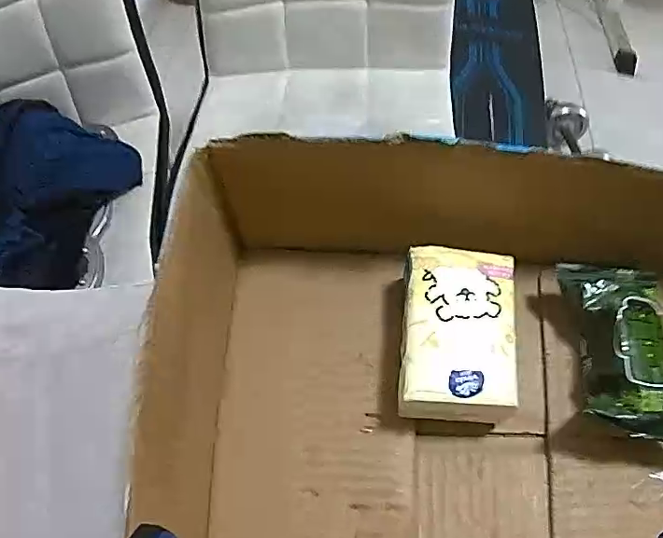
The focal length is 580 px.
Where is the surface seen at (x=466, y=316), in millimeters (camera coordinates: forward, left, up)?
(312, -76, -26)

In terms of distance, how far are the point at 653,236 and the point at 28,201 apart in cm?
78.6

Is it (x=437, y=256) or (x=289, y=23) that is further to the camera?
(x=289, y=23)

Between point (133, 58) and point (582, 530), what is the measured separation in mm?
866

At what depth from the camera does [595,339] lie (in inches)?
12.63

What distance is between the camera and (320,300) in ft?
1.205

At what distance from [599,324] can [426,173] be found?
0.141m

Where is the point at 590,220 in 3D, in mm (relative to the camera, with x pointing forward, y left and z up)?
(325, -159, 34)

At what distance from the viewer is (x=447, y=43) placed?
2.893 feet

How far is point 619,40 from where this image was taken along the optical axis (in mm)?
1568

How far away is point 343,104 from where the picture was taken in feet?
2.976

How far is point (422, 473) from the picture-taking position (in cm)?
31.6

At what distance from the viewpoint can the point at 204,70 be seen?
37.59 inches

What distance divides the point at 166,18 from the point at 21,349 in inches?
61.64

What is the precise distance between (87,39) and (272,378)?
0.700 m

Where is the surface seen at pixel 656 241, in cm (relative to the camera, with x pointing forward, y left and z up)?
(33.5, -21.5, 2.4)

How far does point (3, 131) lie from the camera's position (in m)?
0.772

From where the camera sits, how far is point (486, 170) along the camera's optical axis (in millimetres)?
297

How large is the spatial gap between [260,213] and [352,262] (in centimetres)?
7.3

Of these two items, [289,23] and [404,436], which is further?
[289,23]
